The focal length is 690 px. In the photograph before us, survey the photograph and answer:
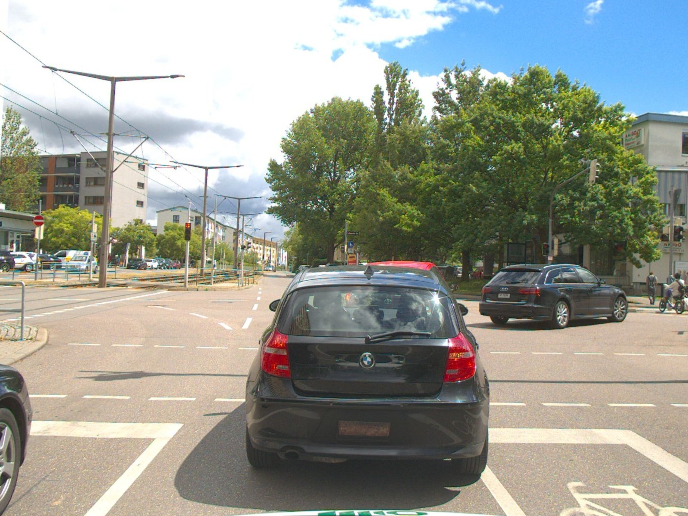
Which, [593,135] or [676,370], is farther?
[593,135]

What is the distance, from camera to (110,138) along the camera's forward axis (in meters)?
32.9

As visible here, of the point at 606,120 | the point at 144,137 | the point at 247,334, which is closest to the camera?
the point at 247,334

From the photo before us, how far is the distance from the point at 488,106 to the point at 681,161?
14264mm

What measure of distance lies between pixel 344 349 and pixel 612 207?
35.0 metres

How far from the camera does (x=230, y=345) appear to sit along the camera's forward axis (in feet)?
38.6

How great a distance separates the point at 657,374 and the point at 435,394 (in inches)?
249

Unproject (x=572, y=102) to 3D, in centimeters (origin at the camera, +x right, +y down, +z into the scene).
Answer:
(1214, -785, 3694)

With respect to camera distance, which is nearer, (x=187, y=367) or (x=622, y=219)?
(x=187, y=367)

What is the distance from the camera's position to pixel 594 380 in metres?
8.85

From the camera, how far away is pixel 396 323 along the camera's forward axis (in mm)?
4999

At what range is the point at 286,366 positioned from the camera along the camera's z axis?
14.6 ft

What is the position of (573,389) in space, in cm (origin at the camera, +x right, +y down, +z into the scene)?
(272, 149, 826)

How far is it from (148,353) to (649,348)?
8630mm

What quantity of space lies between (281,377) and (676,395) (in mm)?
5479

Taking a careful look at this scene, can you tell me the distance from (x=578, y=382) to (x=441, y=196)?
3590 cm

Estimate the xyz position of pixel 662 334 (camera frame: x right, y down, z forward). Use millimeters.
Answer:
(6665, 1528, 14625)

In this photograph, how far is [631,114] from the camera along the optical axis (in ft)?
124

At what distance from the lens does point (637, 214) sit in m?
36.5

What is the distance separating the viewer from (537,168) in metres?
40.0

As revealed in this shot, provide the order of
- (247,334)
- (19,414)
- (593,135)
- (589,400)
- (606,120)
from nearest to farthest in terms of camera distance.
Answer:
(19,414) < (589,400) < (247,334) < (593,135) < (606,120)

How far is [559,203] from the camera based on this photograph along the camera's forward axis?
114 feet

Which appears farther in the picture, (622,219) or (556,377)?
(622,219)
